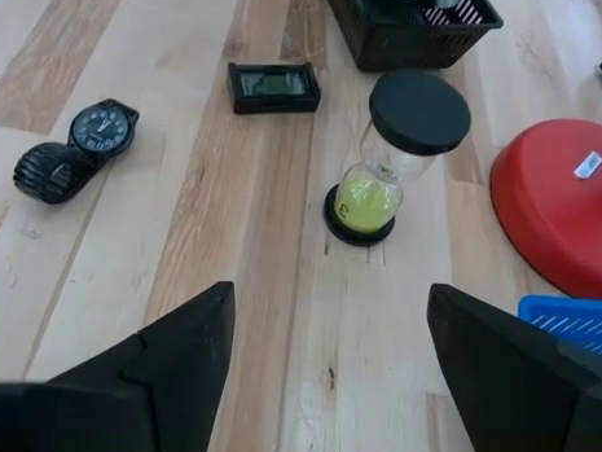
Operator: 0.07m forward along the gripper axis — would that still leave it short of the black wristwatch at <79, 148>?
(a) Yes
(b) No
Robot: a
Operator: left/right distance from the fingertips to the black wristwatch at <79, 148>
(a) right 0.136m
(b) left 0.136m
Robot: b
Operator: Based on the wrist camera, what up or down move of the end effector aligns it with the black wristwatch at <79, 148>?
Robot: up 0.013m
